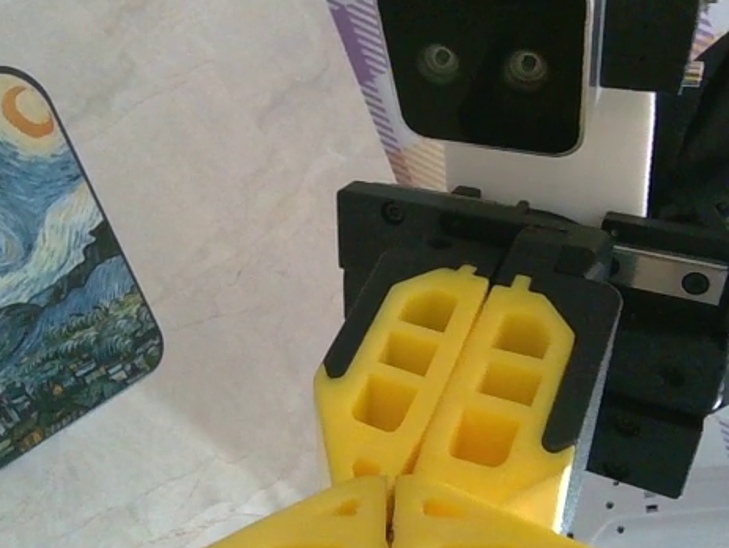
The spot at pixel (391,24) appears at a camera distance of 5.0 inches.
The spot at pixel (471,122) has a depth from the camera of 5.4 inches.
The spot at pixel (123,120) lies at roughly 14.8 inches from the camera.
